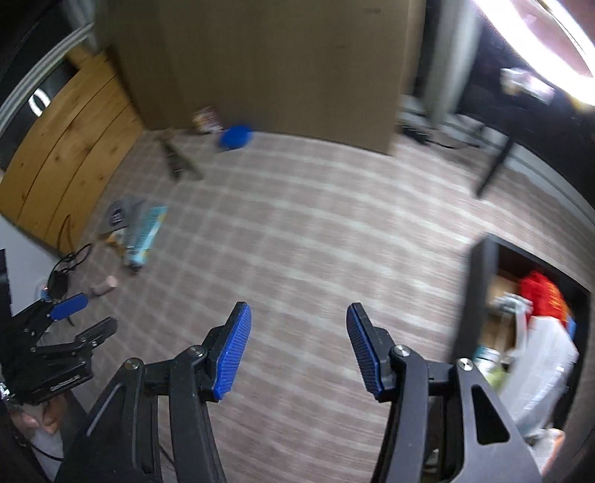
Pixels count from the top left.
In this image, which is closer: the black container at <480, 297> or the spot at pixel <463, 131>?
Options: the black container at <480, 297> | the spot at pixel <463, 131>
the black container at <480, 297>
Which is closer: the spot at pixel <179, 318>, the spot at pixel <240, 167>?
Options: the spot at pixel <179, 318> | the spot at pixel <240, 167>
the spot at pixel <179, 318>
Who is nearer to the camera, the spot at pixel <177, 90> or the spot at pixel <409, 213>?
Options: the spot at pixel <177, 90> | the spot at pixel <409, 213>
the spot at pixel <409, 213>
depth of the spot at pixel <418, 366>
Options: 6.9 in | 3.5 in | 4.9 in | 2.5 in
2.5 in
